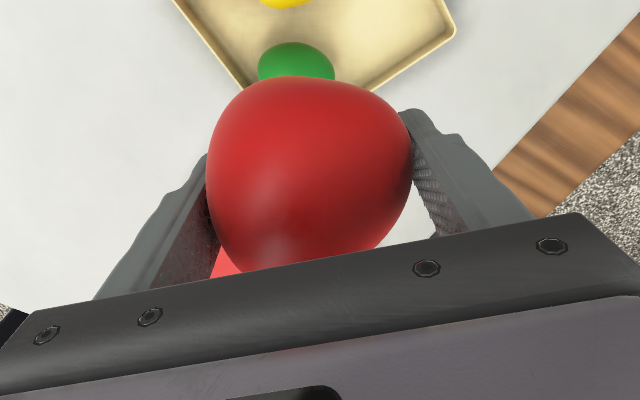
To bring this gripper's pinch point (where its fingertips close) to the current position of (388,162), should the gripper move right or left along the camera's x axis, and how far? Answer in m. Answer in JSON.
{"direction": "right", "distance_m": 0.025}

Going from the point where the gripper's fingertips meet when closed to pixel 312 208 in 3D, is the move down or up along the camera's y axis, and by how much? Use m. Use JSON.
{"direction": "down", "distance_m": 0.023}

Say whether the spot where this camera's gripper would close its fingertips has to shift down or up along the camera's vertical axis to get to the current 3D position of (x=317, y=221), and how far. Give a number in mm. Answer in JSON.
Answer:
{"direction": "down", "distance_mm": 27}

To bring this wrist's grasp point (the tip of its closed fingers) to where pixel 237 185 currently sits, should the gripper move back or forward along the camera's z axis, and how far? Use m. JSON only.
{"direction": "back", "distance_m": 0.065}

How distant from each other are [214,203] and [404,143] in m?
0.067

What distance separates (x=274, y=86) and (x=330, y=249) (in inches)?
2.21

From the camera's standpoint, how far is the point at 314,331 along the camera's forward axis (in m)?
0.062

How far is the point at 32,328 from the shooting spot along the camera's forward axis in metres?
0.078

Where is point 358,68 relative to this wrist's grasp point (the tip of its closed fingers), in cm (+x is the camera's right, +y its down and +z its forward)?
(4.6, -12.9, 27.0)

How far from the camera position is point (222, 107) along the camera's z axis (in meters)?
0.479

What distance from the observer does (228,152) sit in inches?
4.88

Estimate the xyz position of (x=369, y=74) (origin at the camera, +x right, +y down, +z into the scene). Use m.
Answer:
(0.057, -0.144, 0.458)

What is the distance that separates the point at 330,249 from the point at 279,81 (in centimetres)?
5.9

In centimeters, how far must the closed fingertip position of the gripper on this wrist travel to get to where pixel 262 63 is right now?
25.0

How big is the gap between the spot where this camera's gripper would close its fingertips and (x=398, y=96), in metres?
0.321

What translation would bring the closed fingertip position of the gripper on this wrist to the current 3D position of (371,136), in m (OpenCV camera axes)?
(0.019, 0.001, -0.060)

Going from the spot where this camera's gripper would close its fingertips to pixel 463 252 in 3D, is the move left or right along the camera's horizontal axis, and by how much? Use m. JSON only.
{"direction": "right", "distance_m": 0.028}

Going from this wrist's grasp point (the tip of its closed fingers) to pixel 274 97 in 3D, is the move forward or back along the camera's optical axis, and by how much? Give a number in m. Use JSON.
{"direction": "back", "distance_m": 0.060}

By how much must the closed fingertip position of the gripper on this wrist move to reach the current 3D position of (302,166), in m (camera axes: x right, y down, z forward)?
(-0.002, 0.011, -0.070)

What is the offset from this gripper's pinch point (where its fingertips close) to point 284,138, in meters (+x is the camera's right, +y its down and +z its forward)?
(-0.008, 0.003, -0.069)
